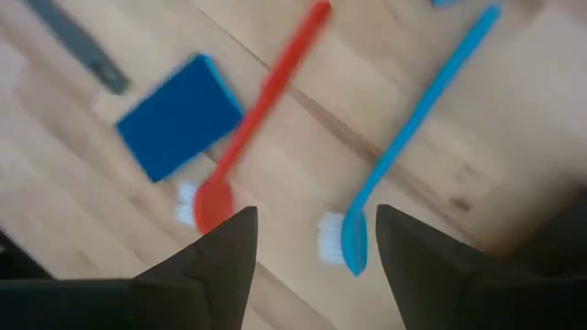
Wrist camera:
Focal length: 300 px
Were the red brush near [257, 115] and the blue brush near [414, 124] swapped, would the camera then see the blue brush near [414, 124] to the left or right of the red brush near [257, 115]?
(A) left (B) right
A
When the blue brush near [414, 124] is dragged toward the photo's centre, which side of it leads, right or left?
(A) right (B) left
B
